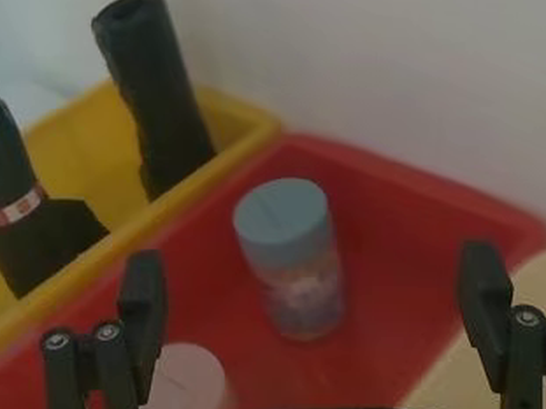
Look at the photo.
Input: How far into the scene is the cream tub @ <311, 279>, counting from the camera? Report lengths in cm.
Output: 35.5
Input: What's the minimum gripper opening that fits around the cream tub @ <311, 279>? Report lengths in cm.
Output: 4.6
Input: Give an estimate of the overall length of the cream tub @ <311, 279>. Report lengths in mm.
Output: 90
